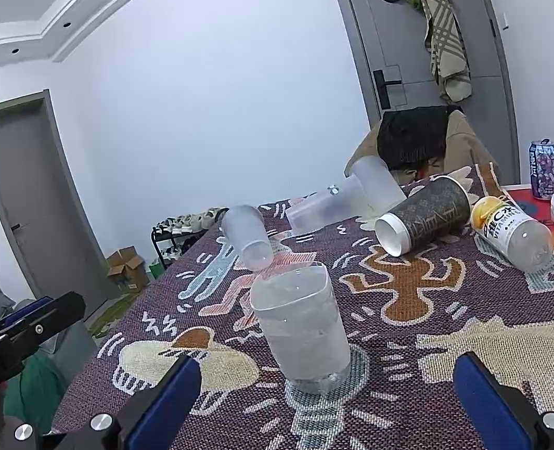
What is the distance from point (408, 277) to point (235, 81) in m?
1.873

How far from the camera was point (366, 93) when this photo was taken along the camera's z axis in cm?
170.5

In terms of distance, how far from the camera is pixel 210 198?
2269 mm

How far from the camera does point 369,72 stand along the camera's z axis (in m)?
1.654

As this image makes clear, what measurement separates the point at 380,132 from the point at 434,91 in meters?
0.772

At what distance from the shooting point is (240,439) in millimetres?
226

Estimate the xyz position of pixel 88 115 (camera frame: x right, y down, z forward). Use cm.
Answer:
(-162.8, -96.3, 227.7)

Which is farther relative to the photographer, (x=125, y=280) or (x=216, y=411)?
(x=125, y=280)

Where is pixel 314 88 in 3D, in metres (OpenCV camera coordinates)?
(0.199, -0.824, 1.794)

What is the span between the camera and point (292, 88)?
1.826m

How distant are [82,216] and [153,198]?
0.870m

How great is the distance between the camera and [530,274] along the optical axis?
11.34 inches

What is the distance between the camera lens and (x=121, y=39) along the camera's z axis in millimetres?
1959

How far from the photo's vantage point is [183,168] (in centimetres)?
223.3

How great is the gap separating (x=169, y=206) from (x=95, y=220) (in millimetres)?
951

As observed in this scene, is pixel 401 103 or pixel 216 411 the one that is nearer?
pixel 216 411

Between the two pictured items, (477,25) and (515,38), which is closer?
(515,38)

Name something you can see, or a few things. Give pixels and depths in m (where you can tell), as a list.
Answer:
- clear plastic cup (301, 329)
- can (545, 167): 0.429 m
- yellow-capped bottle (513, 232): 0.294 m
